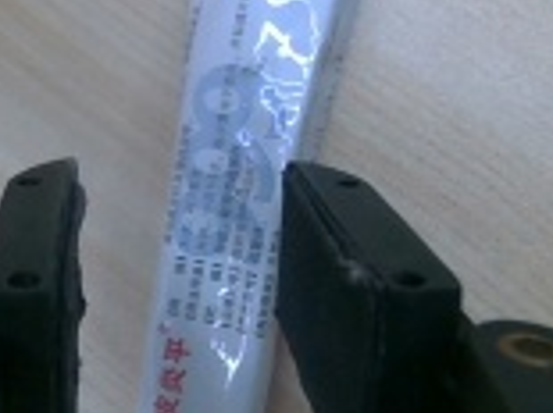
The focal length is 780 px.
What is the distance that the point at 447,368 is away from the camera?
0.078 m

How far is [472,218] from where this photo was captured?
144 millimetres

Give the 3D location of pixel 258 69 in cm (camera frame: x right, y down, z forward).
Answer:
(-0.3, -2.2, 12.7)

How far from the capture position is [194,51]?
13.0cm

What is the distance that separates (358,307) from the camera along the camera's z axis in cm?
7.9

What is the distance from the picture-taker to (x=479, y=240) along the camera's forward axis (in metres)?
0.144

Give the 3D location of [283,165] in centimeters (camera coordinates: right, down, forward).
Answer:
(0.1, -0.7, 12.7)

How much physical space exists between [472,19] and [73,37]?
70 millimetres

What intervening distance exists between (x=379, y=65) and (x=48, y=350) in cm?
8.8

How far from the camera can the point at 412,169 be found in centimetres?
14.3

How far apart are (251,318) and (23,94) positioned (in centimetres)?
6.0

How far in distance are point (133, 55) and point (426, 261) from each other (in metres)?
0.080

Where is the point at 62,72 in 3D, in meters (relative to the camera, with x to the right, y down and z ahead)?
(-0.040, -0.025, 0.141)

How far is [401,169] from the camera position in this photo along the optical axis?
143 mm

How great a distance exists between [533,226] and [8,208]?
0.305 ft

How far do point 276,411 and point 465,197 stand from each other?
5.2 centimetres

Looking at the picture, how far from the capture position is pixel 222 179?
0.127 metres

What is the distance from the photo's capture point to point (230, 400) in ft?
0.422
